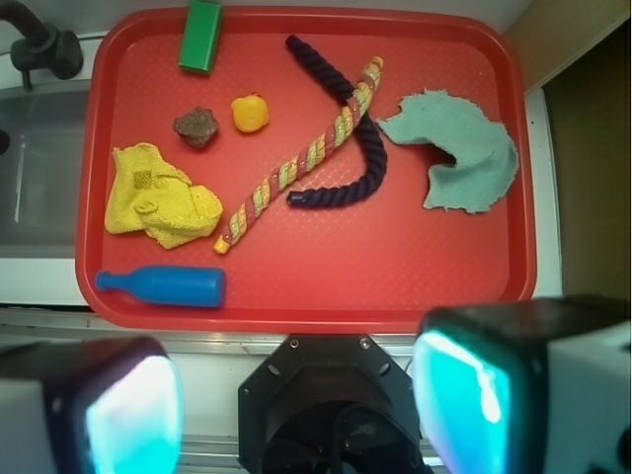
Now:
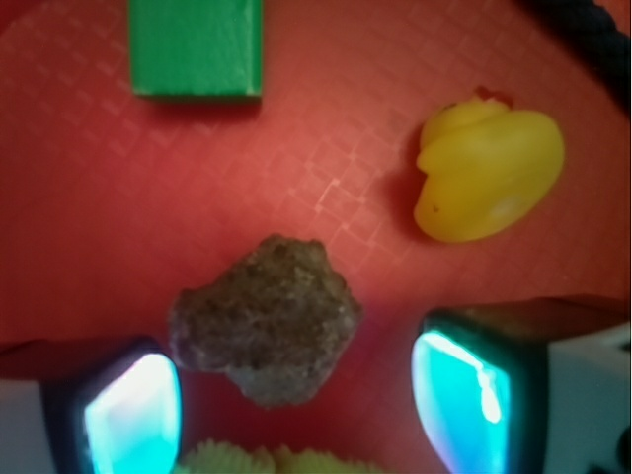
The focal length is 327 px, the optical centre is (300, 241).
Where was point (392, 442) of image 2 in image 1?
[221, 174]
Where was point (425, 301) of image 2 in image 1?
[240, 135]
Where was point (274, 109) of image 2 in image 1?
[212, 78]
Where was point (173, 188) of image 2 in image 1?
[181, 91]
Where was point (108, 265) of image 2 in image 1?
[157, 107]
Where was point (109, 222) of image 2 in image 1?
[161, 96]
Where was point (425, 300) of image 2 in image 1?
[240, 135]
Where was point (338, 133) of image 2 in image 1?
[228, 87]
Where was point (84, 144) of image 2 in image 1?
[161, 76]
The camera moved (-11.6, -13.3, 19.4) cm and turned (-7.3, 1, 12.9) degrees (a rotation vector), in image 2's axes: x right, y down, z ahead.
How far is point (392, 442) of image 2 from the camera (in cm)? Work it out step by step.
Match in image 1: (221, 174)
Lens distortion: too large to triangulate
Estimated depth ≈ 8.6 cm
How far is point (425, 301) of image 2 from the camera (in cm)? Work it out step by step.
Match in image 1: (240, 135)
Lens distortion: small
Without the rotation = (240, 135) rotated by (7.3, -1, -12.9) degrees = (203, 105)
Disparity in x = 203 − 425 = -222 px
Pixels from centre = 203 − 300 = -97 px
Depth = (focal length × move right − pixels from centre × move ahead) / disparity = (327 × (-11.6) − (-97) × 19.4) / (-222) = (-3793.2 − (-1881.8)) / (-222) = -1911.4 / (-222) = 8.6 cm
